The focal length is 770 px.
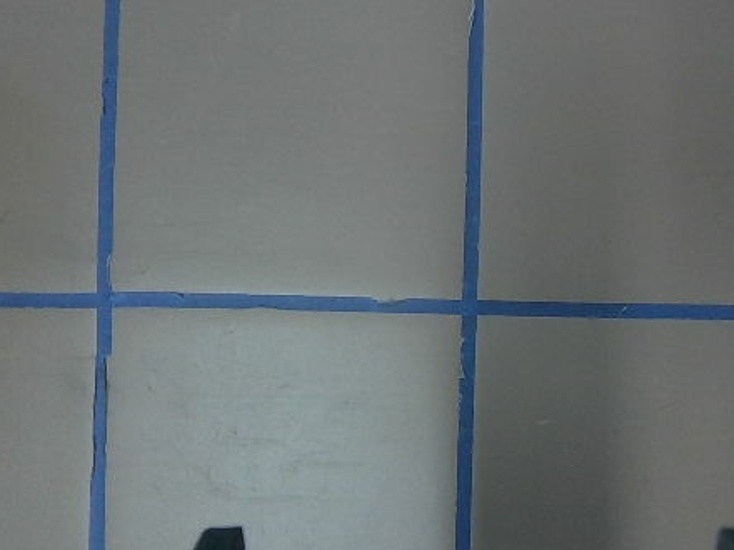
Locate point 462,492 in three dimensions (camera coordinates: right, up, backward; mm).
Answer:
(63, -142, -502)

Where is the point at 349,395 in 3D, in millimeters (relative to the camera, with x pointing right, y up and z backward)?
(-11, -79, -507)

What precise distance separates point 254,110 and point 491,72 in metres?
0.16

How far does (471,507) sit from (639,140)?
26.3 cm

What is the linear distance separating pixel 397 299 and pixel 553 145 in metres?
0.14

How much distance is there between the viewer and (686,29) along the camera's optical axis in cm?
48.8

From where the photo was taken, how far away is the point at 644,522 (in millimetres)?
494

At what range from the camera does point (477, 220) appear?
500 millimetres

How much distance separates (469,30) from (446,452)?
0.28 metres

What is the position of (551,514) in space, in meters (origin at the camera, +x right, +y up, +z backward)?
(0.120, -0.156, -0.498)

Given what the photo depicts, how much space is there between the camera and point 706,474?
49.0 cm

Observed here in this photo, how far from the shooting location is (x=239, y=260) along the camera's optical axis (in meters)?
0.51

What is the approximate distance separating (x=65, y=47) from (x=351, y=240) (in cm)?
22.6

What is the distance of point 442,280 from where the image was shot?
1.646 ft

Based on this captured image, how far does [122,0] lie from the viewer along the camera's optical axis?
515mm

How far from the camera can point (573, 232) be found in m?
0.49

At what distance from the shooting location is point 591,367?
0.49 m

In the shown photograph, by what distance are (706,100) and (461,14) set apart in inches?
6.67

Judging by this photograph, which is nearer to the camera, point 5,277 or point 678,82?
point 678,82
